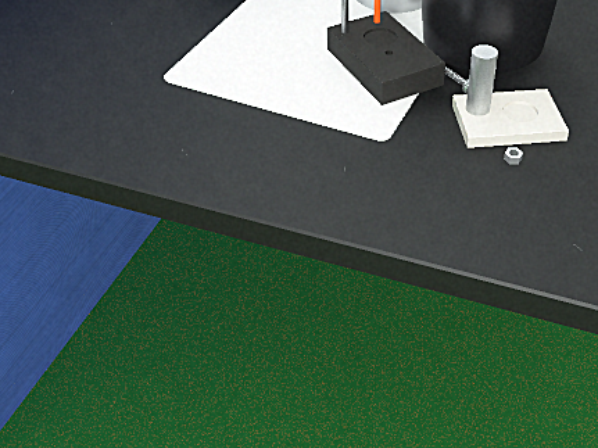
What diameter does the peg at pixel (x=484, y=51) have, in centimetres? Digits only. 2
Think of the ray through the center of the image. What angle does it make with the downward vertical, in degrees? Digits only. 45
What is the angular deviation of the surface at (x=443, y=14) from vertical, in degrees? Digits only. 3
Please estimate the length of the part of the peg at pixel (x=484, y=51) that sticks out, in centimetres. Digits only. 6
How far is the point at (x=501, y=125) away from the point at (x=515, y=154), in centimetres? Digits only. 3
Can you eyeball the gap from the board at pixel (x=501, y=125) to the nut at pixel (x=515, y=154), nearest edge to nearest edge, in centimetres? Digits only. 1
